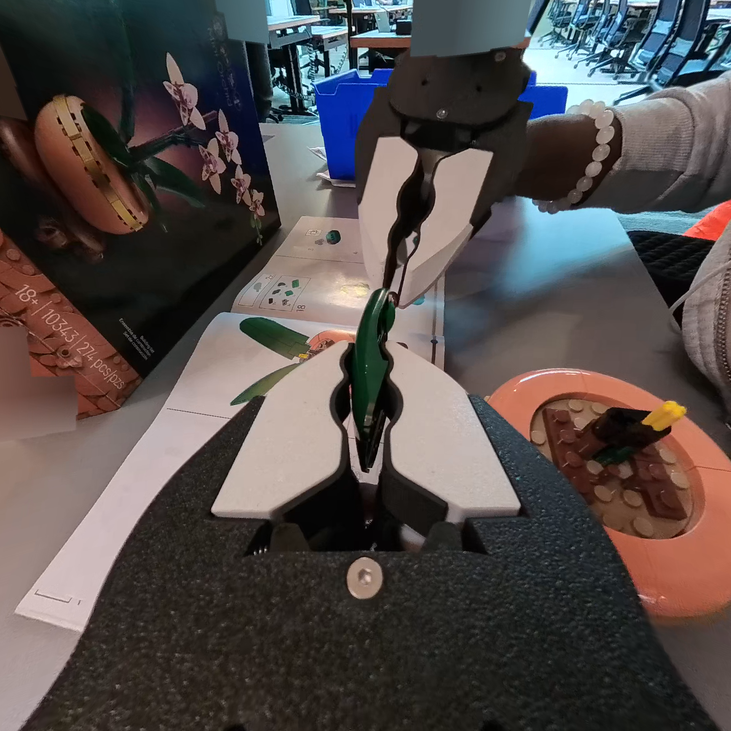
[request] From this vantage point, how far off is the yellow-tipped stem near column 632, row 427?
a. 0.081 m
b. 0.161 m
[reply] a.
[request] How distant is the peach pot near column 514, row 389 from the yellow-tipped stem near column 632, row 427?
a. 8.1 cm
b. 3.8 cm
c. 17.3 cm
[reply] b.
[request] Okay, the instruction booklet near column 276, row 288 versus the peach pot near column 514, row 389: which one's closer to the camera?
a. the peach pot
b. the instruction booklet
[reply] a.
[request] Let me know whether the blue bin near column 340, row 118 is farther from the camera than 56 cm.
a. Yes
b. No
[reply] b.
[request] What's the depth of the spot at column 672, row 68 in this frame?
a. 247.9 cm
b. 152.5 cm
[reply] a.
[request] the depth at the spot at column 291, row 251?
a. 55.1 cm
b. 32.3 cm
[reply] b.
